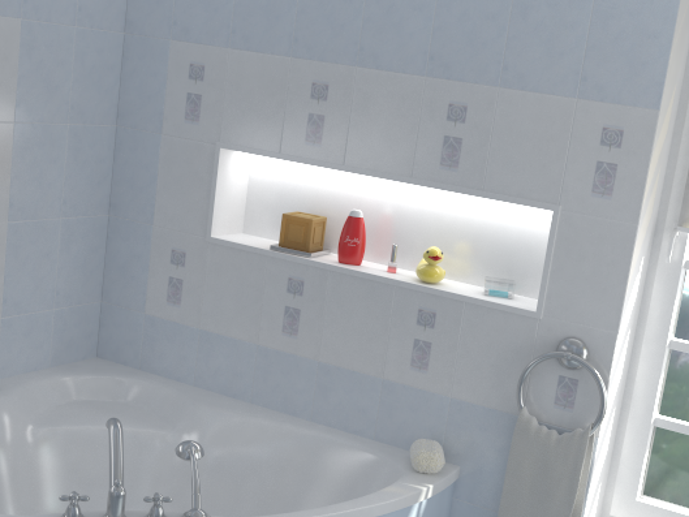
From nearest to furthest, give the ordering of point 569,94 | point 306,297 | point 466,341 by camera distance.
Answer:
point 569,94, point 466,341, point 306,297

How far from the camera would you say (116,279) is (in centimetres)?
438

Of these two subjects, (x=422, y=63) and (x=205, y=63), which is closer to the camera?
(x=422, y=63)

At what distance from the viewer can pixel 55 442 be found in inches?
153

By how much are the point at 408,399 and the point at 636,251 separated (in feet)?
2.97

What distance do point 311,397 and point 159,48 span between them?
1.36m

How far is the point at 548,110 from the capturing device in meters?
3.49

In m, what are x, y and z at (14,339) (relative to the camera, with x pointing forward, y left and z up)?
(4.07, 1.15, -0.28)

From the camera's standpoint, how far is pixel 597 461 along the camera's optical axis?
3.54 m

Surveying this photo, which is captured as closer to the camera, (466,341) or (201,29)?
(466,341)

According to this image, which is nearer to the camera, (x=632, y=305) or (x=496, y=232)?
(x=632, y=305)

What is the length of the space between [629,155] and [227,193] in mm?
1492

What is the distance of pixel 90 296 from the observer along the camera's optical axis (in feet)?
14.3

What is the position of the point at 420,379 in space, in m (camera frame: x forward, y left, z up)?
(3.78, -0.25, -0.40)

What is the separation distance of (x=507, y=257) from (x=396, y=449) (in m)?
0.74

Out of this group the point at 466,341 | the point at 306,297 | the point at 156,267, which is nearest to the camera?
the point at 466,341

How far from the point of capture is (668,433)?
359 cm

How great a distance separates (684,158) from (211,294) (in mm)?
1710

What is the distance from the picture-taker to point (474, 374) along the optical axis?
3685 mm

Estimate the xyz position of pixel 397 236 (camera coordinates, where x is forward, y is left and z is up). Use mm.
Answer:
(3995, -185, 75)

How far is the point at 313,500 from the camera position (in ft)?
12.6

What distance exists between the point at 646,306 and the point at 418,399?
0.80m

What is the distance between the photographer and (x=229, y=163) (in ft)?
13.7
